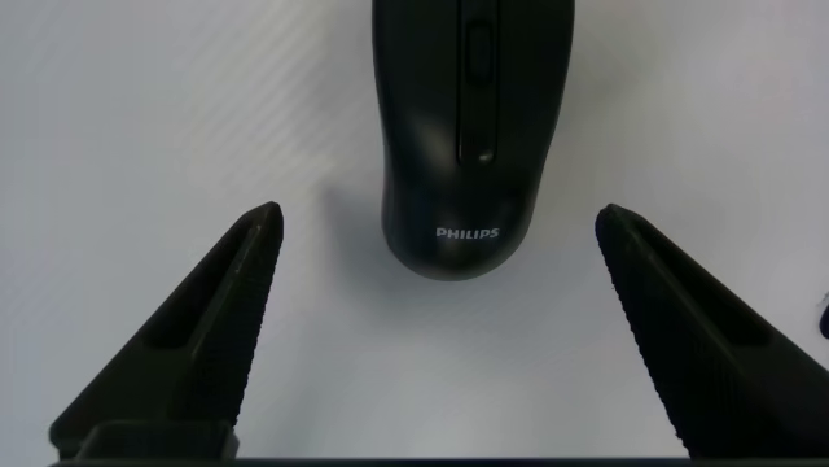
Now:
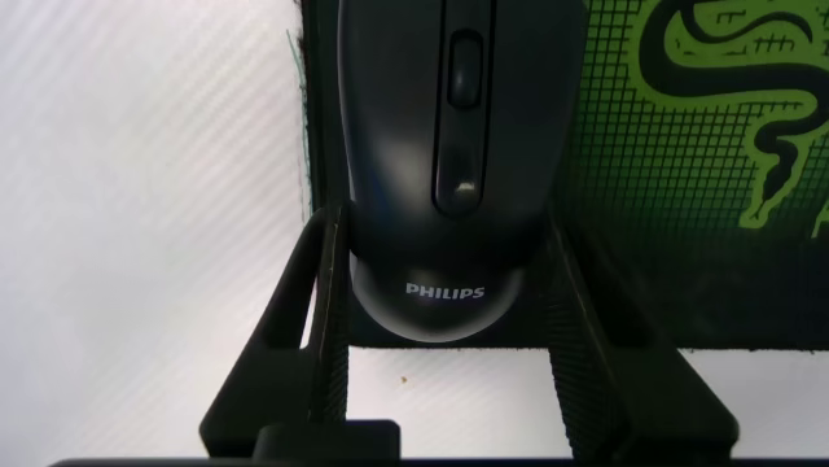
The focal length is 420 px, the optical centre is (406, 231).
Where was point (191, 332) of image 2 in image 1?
hidden
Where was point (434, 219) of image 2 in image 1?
moved
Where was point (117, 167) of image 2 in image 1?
[731, 205]
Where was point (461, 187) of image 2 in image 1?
moved
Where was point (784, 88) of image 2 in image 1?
out of view
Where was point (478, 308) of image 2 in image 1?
on the gripper
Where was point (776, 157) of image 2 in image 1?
out of view
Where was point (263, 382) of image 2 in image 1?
on the gripper
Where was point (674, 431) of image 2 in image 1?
on the gripper
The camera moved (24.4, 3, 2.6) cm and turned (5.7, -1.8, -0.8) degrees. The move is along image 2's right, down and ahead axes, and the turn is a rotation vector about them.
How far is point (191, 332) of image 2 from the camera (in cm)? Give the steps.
Match in image 1: hidden, so can't triangulate
Depth ≈ 16.9 cm
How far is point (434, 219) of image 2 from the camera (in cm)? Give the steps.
Match in image 1: it moved, so can't triangulate
Depth ≈ 10.1 cm
